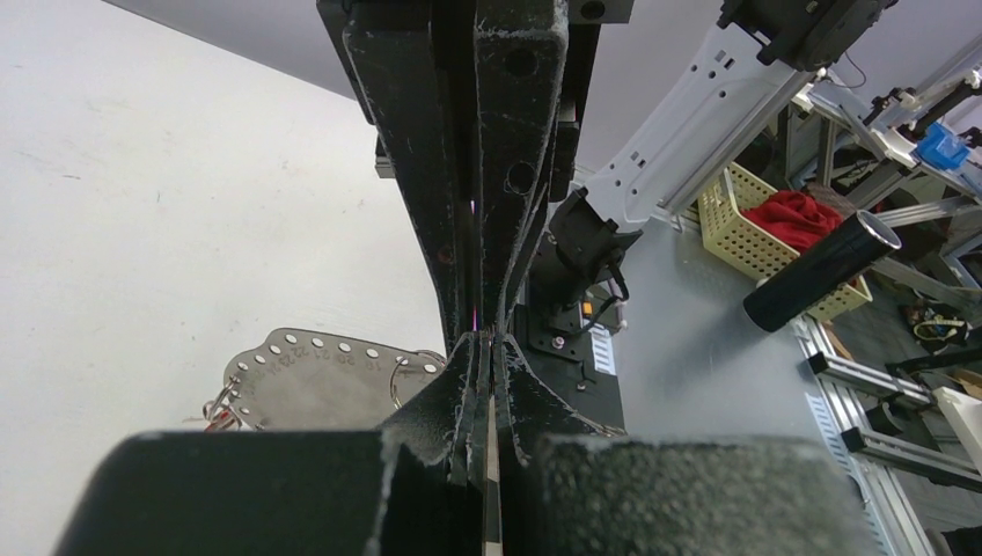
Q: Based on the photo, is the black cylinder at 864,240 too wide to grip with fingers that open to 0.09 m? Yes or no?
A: No
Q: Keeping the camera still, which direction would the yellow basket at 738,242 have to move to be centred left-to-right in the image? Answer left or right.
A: Left
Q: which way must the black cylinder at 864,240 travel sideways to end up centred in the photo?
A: Left
